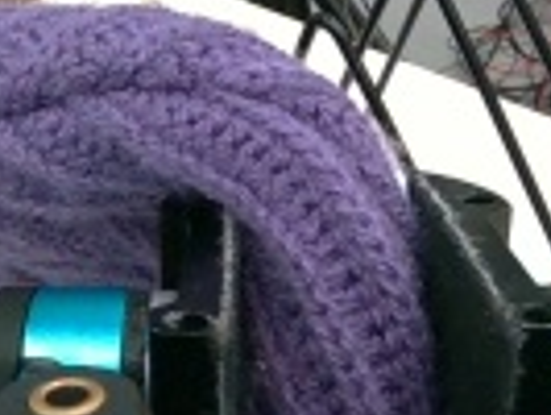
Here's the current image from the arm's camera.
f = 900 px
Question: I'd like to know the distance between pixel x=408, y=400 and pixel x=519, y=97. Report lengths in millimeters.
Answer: Approximately 1527 mm

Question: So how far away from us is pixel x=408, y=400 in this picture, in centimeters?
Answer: Approximately 9.0 cm

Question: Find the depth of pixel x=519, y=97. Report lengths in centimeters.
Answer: Approximately 155.0 cm

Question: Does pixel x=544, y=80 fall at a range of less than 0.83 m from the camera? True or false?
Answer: False

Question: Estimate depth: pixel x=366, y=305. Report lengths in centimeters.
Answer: Approximately 8.9 cm

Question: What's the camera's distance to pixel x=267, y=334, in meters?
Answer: Approximately 0.089 m

